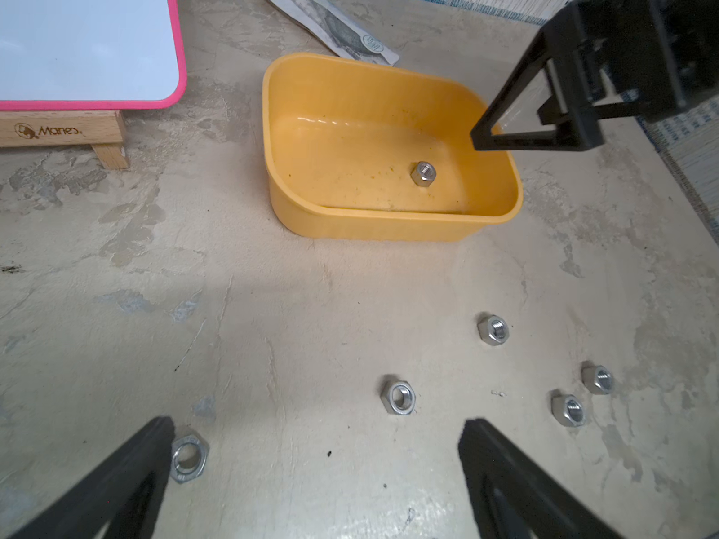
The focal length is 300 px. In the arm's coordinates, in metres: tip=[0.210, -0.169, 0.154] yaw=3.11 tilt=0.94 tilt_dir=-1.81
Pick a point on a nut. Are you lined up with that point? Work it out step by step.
Nut: pixel (567, 410)
Spot straight below the gripper: (273, 423)
Error right in the image ≈ 0.265 m
Error up in the image ≈ 0.005 m
Image right, in the arm's axes = (cos(yaw), sin(yaw)) = (cos(3.11), sin(3.11)) = (-1.000, 0.032)
Image up, in the arm's axes = (-sin(yaw), cos(yaw)) = (-0.032, -1.000)
Move = error right * image right + error up * image up = 0.265 * (-1.000, 0.032) + 0.005 * (-0.032, -1.000) = (-0.265, 0.003) m
New position = tip + move = (0.210, -0.169) + (-0.265, 0.003) = (-0.055, -0.166) m
Distance to move = sqrt((-0.265)^2 + 0.003^2) = 0.265 m
Lined up (within 0.02 m)? 0.265 >= 0.02, so no
